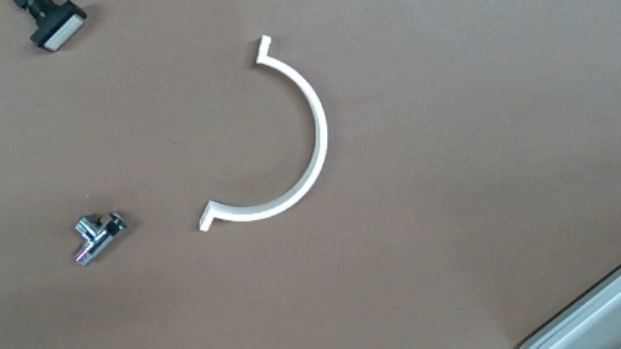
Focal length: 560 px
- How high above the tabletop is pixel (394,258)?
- 0.0 centimetres
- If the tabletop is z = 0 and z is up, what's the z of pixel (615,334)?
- 3.2 centimetres
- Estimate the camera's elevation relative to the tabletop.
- 54.6 centimetres
